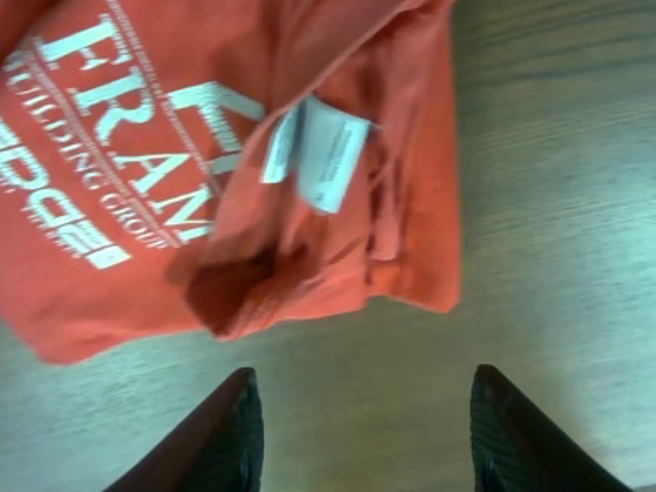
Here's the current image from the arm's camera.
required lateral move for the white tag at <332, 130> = Left.
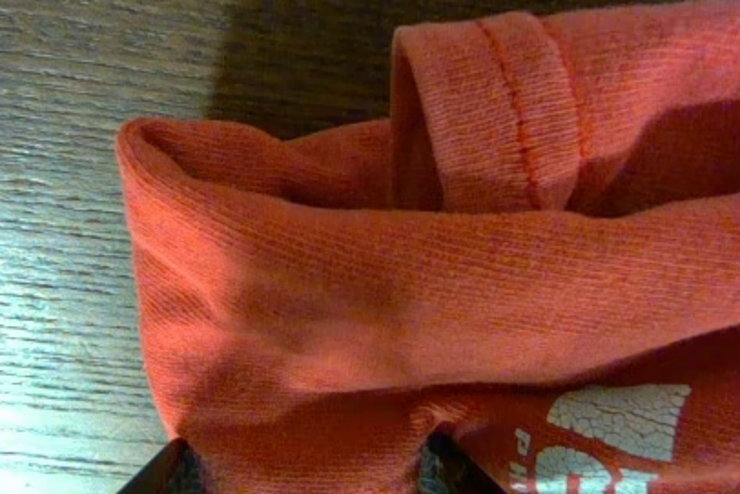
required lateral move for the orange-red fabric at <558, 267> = Right.
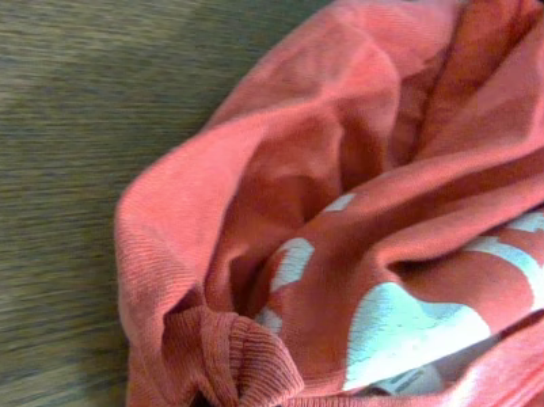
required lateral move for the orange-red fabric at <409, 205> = Right.
